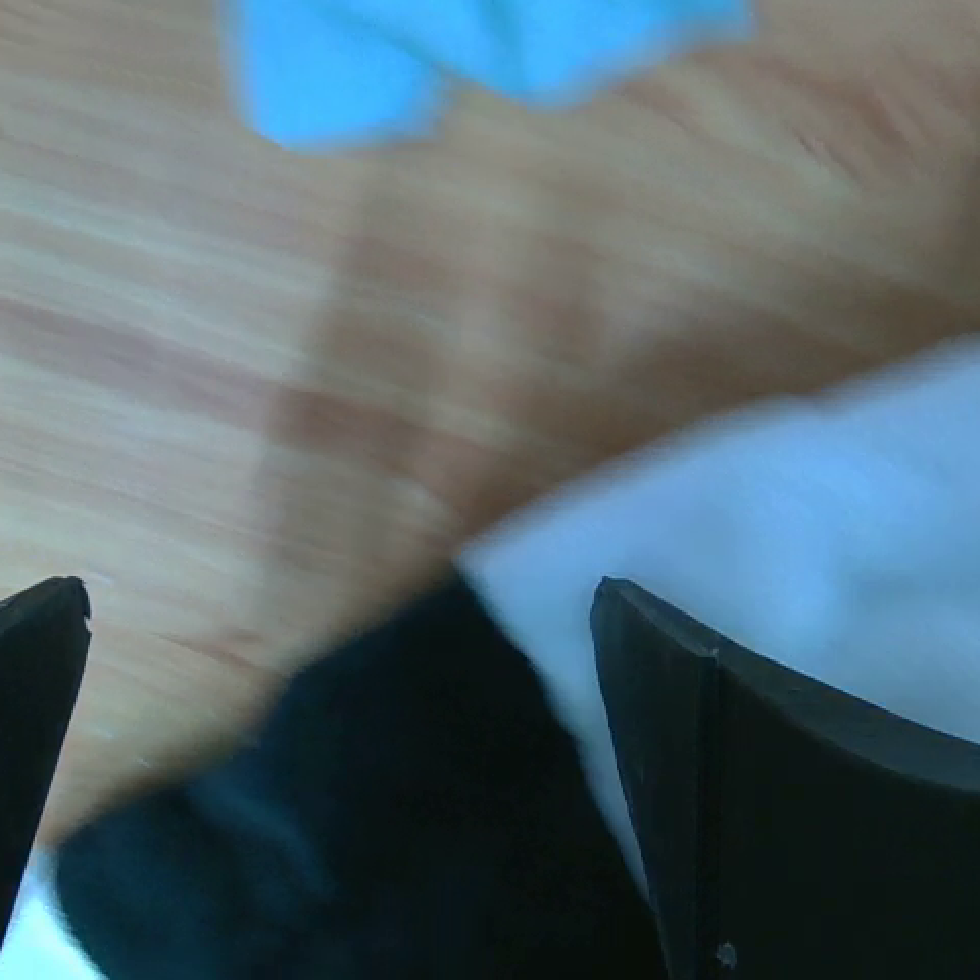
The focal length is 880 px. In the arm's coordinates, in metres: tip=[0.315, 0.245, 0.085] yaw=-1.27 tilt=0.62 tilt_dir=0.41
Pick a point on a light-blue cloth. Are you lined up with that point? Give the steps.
Light-blue cloth: at (339, 62)
Where the gripper would land if lowered vertically: (367, 500)
Gap right in the image ≈ -0.005 m
Gap up in the image ≈ 0.095 m
Image right, in the arm's axes = (cos(yaw), sin(yaw)) = (cos(-1.27), sin(-1.27)) = (0.296, -0.955)
Image up, in the arm's axes = (-sin(yaw), cos(yaw)) = (0.955, 0.296)
Move = gap right × image right + gap up × image up = -0.005 × (0.296, -0.955) + 0.095 × (0.955, 0.296) = (0.089, 0.033) m
Goal = tip + move = (0.315, 0.245) + (0.089, 0.033) = (0.404, 0.278) m
Distance to move = √(0.089² + 0.033²) = 0.095 m
Lined up (within 0.02 m)? 0.095 ≥ 0.02, so no
